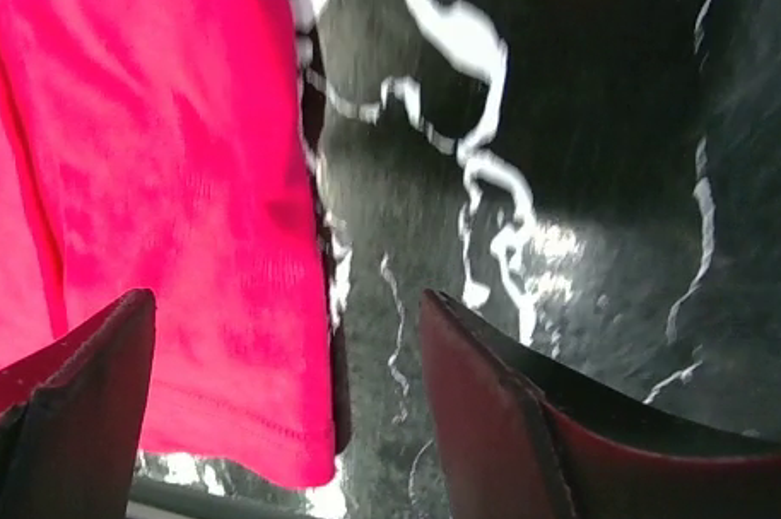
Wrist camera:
Input: How far does the red cloth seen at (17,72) sit from the gripper fingertips? Use inches.
Output: 4.9
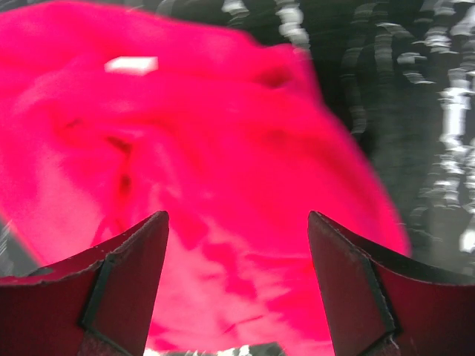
Input: How far does the red cloth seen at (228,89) sit from the gripper fingertips? Use inches.
Output: 3.1
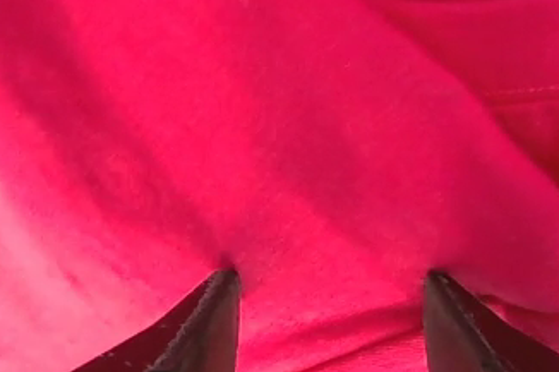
Input: How far does the red cloth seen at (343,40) sit from the gripper fingertips? Use inches.
Output: 2.2
